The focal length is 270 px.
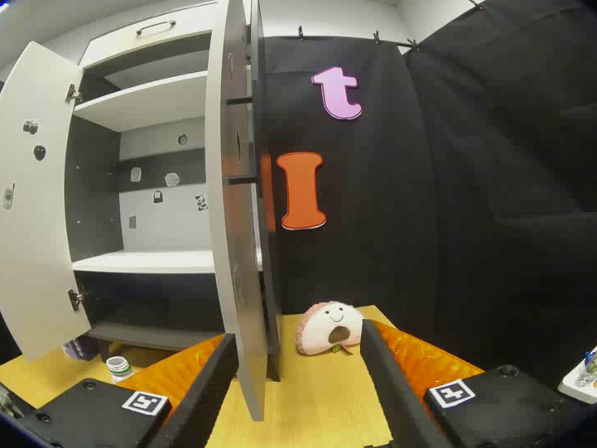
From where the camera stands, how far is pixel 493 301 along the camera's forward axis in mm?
742

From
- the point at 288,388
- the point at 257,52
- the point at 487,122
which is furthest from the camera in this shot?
the point at 487,122

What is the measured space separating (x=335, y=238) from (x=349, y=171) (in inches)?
11.20

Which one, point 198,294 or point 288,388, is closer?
point 288,388

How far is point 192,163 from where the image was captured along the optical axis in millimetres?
745

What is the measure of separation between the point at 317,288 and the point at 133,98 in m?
0.918

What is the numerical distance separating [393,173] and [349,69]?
21.74 inches

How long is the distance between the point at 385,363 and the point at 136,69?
0.917 metres

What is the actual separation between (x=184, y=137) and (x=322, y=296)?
79.8 centimetres

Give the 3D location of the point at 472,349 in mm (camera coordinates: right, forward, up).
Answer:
(717, 787, -582)

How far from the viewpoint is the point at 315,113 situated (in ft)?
3.039

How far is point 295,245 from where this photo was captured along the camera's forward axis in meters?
0.933

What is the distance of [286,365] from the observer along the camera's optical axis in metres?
0.612

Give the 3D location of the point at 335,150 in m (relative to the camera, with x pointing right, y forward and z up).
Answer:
(0.140, 0.936, 0.309)

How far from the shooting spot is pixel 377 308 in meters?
0.953

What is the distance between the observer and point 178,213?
2.458 ft

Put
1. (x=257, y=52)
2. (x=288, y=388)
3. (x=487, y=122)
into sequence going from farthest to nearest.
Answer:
(x=487, y=122)
(x=288, y=388)
(x=257, y=52)

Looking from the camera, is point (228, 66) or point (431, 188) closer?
point (228, 66)

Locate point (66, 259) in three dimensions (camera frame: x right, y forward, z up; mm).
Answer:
(-556, 445, -103)

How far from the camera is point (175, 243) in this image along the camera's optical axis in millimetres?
753

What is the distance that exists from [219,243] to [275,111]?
2.771 ft

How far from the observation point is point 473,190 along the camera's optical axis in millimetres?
824

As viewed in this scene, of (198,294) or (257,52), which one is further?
(198,294)
